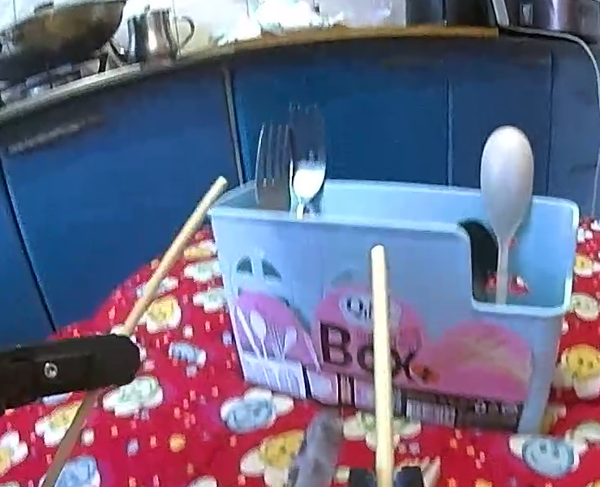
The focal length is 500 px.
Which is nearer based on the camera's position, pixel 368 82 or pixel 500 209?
pixel 500 209

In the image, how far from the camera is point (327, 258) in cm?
23.9

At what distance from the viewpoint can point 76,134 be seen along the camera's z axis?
702 millimetres

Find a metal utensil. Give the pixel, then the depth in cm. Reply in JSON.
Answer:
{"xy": [310, 467], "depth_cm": 22.0}

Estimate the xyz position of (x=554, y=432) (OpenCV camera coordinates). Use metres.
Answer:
(0.144, 0.104, 0.241)

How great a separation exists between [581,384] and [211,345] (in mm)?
262

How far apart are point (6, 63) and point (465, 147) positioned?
38.03 inches

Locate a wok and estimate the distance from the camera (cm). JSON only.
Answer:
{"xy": [54, 29], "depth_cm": 75.5}

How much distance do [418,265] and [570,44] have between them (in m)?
1.261

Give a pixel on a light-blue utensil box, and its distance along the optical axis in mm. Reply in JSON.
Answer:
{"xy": [404, 296], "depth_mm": 226}

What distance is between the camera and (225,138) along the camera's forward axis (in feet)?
2.696

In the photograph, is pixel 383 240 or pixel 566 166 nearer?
pixel 383 240

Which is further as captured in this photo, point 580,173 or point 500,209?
point 580,173

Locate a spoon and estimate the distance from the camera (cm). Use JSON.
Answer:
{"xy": [505, 175], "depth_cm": 23.7}

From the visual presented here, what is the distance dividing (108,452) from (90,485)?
0.025m

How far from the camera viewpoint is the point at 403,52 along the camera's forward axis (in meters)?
0.926

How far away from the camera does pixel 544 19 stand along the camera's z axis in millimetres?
1251

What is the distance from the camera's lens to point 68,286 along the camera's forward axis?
75.9 centimetres

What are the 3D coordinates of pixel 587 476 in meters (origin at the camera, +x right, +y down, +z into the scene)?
(0.132, 0.104, 0.183)

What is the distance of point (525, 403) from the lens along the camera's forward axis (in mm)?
221

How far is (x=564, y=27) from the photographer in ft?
4.015
